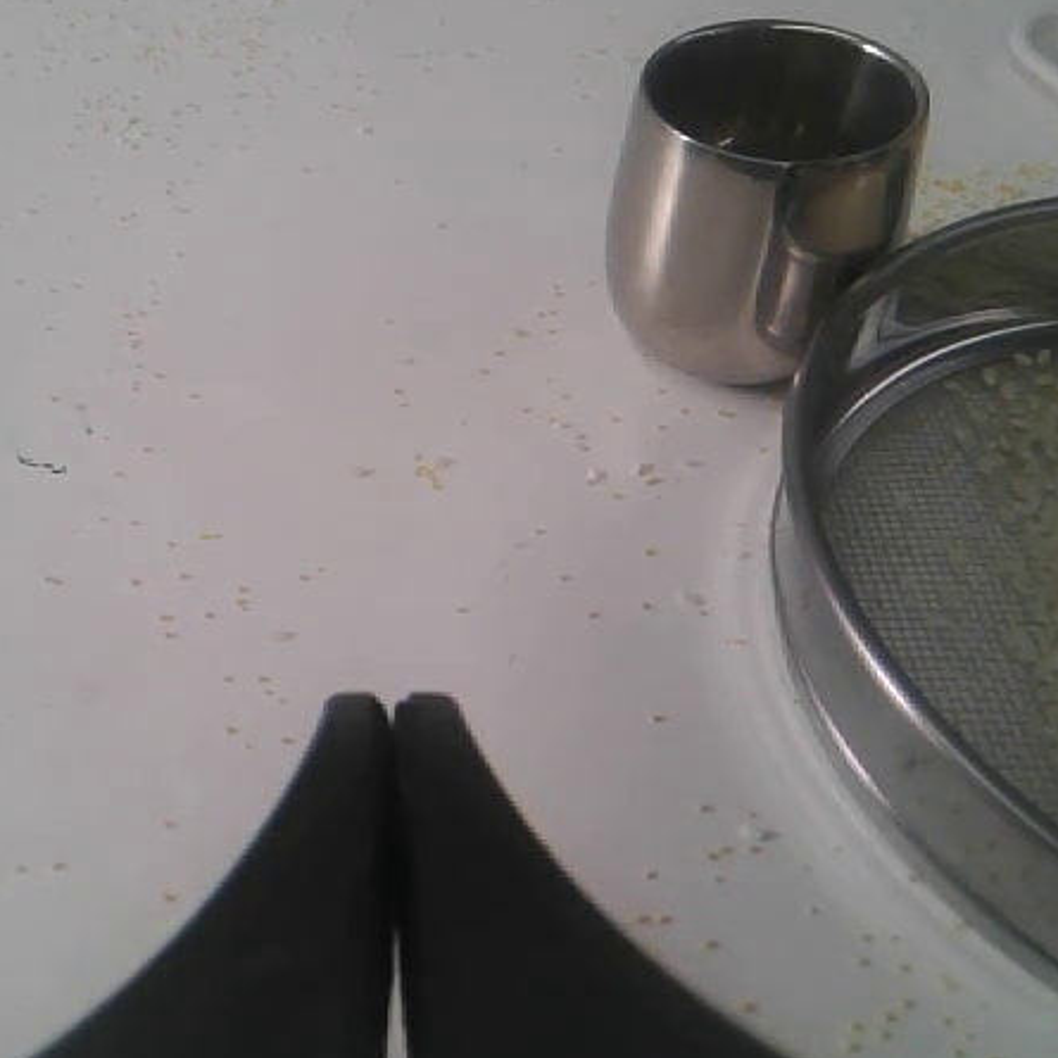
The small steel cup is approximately 7.0 cm in width.
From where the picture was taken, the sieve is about 29.0 cm away.
